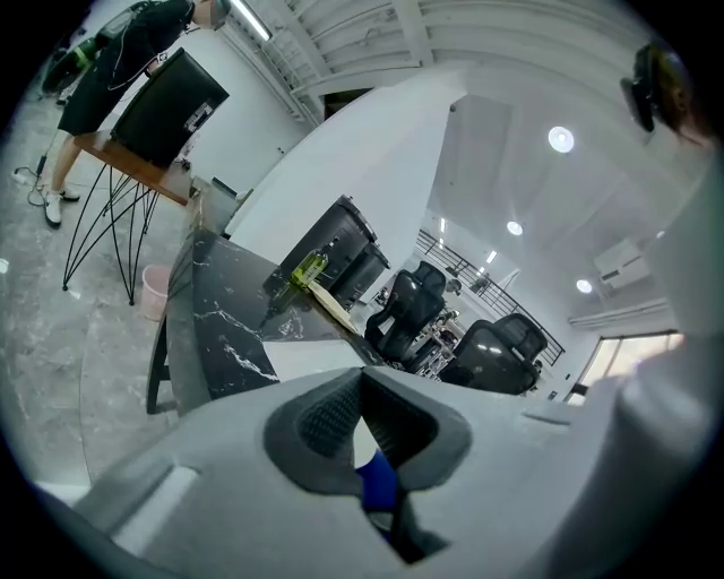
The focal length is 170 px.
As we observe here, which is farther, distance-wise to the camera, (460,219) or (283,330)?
(460,219)

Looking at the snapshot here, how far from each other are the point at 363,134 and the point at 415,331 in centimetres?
137.7

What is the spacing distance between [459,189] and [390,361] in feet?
20.790

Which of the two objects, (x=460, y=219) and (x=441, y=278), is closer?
(x=441, y=278)

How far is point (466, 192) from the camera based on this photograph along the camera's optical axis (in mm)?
4898

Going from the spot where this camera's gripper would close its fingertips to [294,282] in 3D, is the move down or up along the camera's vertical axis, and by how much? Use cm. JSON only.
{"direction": "up", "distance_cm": 6.6}

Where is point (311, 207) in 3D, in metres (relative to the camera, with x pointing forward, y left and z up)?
(0.833, 0.264, 0.418)

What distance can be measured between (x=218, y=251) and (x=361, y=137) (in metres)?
0.959

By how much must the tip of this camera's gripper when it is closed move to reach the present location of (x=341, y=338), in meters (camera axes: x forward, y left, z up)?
(0.342, 0.064, -0.090)

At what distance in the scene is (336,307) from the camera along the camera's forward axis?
1.791 feet

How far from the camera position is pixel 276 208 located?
0.764 metres

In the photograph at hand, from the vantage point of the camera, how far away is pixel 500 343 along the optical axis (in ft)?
2.287

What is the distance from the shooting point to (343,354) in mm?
401

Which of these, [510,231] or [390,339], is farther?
[510,231]

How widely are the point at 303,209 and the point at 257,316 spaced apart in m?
0.739

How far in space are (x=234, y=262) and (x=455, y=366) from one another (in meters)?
1.100

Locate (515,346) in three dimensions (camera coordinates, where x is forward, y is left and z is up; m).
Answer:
(0.648, -0.760, -0.299)

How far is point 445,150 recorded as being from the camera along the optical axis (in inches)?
177.16

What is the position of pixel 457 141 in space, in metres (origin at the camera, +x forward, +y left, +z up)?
(3.957, -3.009, 4.549)

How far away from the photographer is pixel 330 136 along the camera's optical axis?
0.774 metres

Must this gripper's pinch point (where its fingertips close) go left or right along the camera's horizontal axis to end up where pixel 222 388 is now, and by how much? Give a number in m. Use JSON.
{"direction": "left", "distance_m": 0.138}

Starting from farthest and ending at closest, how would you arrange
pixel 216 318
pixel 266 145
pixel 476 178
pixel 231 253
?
pixel 476 178
pixel 266 145
pixel 231 253
pixel 216 318

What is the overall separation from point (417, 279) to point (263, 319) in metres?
1.191

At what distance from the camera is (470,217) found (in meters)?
5.365

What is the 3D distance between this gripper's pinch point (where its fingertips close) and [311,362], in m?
0.215

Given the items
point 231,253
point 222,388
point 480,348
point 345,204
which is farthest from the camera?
point 345,204

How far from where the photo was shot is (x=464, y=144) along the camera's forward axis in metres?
3.852
